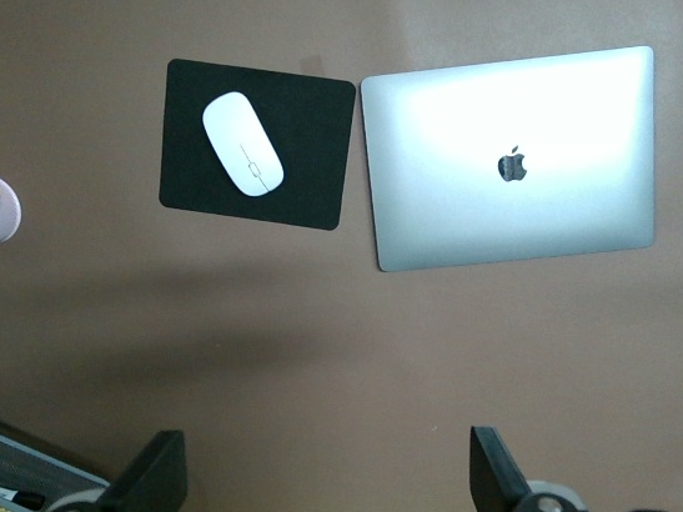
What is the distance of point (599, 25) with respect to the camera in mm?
485

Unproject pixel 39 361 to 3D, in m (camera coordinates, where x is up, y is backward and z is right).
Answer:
(-0.129, -0.604, -0.370)

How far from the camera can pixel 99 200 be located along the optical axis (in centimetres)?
56.1

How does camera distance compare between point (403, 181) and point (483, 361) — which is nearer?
point (403, 181)

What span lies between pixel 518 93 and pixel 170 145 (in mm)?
381

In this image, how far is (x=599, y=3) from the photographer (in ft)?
1.578

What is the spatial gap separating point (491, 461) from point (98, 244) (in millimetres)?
554

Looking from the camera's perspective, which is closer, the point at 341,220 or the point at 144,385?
the point at 341,220

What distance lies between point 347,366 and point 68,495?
36.8 centimetres

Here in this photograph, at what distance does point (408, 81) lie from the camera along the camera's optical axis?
0.507 meters

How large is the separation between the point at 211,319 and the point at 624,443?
0.517 meters

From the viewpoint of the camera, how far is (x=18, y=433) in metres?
0.623

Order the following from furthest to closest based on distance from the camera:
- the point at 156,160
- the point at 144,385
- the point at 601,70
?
the point at 144,385
the point at 156,160
the point at 601,70

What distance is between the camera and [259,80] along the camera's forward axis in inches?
20.54

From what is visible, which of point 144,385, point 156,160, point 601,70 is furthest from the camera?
point 144,385

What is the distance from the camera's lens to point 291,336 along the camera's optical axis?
57.3 cm

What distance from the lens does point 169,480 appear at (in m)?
0.139

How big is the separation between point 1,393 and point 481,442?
26.66 inches

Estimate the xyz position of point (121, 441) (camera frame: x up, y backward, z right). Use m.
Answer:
(-0.233, -0.615, -0.276)

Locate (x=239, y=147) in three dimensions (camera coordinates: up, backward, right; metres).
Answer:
(0.114, -0.514, -0.107)

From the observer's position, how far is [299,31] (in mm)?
510

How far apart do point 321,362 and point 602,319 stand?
0.329 meters

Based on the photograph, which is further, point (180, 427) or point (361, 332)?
point (180, 427)
